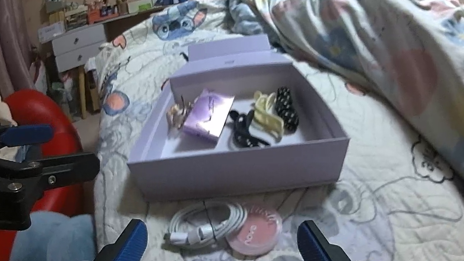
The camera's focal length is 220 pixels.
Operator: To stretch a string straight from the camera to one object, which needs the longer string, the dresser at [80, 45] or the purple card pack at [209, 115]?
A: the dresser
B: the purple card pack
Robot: A
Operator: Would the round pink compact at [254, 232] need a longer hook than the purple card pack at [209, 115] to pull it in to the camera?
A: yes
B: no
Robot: B
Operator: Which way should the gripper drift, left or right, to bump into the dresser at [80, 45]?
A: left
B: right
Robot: A
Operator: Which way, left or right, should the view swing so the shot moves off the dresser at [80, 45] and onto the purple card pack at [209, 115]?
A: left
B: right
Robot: B
